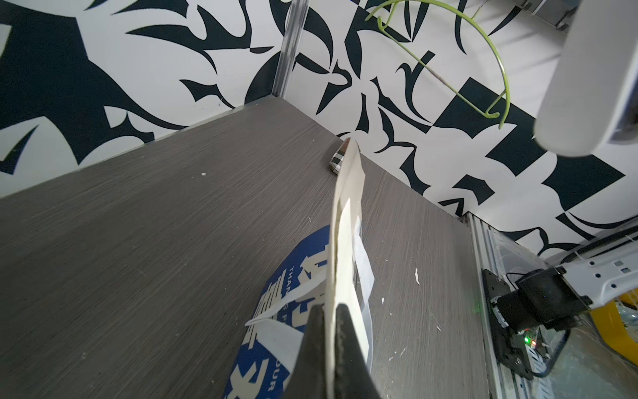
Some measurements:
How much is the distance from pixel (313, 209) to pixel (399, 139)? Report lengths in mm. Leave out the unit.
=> 364
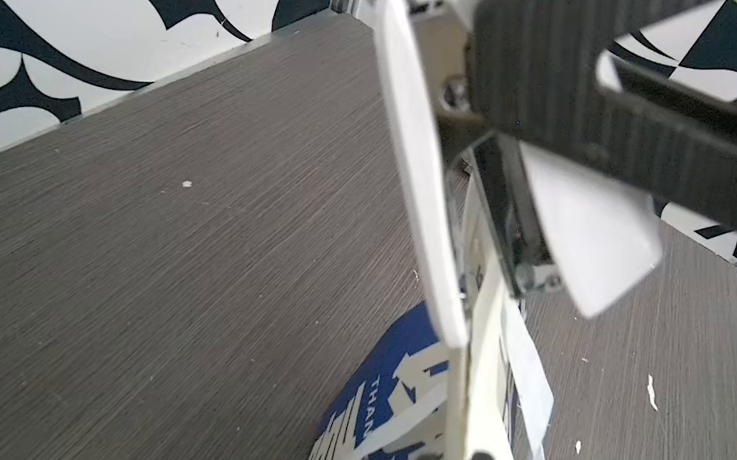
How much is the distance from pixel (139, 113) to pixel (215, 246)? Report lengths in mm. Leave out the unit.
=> 169
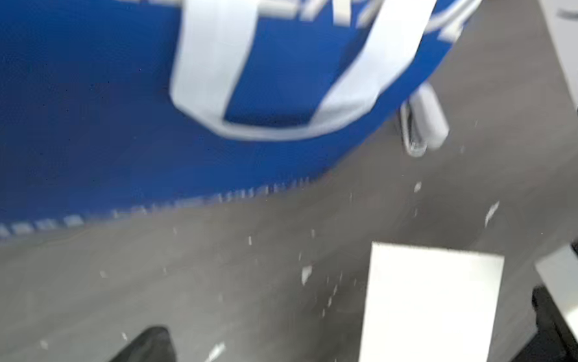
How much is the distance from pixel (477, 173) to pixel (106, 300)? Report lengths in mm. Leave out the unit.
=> 358
